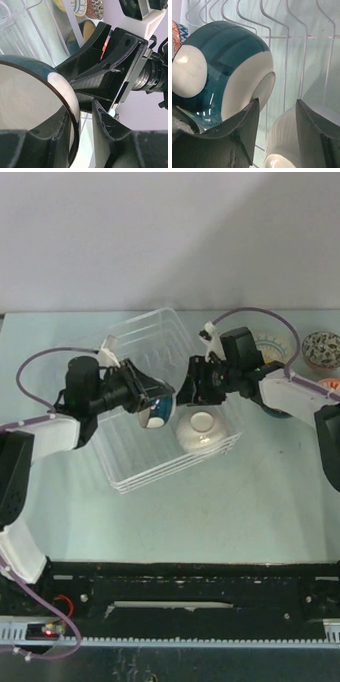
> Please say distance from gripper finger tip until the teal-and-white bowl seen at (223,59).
approximately 6.3 centimeters
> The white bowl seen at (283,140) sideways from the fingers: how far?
right 0.6 centimeters
